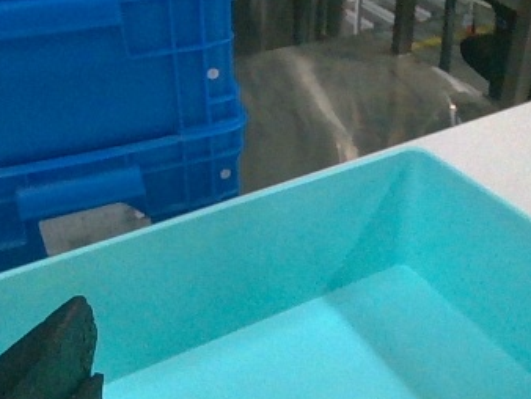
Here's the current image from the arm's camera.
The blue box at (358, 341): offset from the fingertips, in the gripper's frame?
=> right by 1.1 in, down by 9.9 in, forward by 9.1 in
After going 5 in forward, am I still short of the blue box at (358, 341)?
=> yep
